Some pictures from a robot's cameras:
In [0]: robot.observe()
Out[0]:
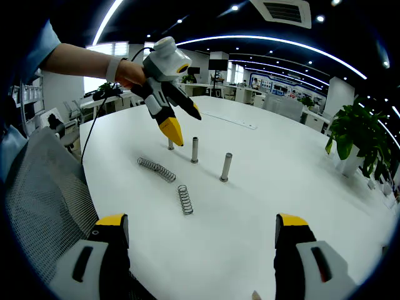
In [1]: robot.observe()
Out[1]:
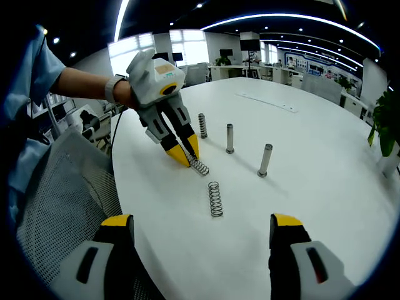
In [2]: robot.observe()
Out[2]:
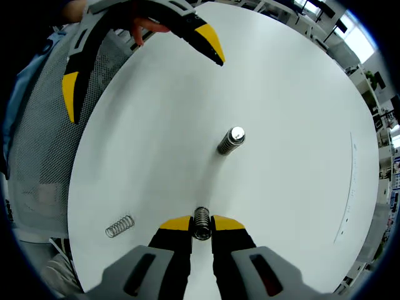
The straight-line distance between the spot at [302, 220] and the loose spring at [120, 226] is 0.27m.
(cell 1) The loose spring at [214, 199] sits 0.18m from the camera.
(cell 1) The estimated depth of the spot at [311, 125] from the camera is 0.31m.
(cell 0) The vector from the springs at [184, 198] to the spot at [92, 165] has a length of 0.26m.
